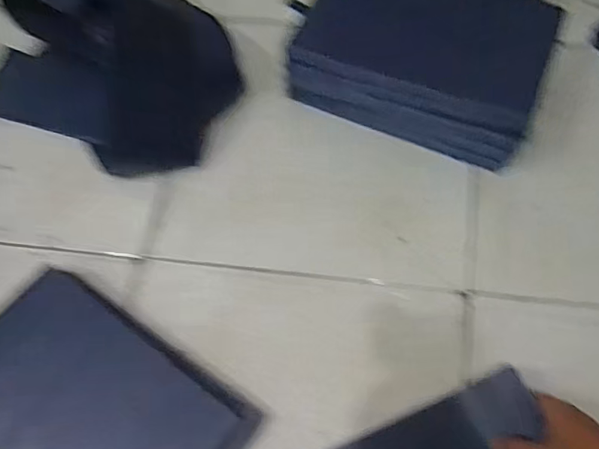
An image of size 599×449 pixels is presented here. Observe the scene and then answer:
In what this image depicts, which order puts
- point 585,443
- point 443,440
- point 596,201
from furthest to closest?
1. point 596,201
2. point 443,440
3. point 585,443

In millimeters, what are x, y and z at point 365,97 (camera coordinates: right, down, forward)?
(90, -161, 635)

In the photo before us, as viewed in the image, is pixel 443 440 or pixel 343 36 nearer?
pixel 443 440

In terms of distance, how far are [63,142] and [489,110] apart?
57.2cm

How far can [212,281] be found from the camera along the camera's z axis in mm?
591

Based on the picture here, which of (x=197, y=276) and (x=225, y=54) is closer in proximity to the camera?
(x=197, y=276)

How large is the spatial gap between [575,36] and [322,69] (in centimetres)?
37.3

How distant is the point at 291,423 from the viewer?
0.50 meters

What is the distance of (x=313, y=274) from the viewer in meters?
0.59

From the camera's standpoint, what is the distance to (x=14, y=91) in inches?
30.34

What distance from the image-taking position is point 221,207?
649 millimetres

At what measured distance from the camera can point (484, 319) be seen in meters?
0.53

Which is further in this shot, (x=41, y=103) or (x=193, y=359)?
(x=41, y=103)

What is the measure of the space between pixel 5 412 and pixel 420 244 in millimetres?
484

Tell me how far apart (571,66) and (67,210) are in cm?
73.3

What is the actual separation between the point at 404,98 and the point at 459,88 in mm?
77

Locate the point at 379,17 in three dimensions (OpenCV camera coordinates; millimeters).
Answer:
(112, -275, 669)

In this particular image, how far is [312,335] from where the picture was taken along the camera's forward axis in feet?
1.78

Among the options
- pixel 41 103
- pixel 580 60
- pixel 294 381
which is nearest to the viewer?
pixel 294 381

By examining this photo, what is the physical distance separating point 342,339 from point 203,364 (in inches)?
6.11

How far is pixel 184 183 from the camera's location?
65.8 centimetres

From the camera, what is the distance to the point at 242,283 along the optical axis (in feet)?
1.93

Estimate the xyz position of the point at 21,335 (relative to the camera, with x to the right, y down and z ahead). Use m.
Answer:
(-0.294, 0.124, 0.546)
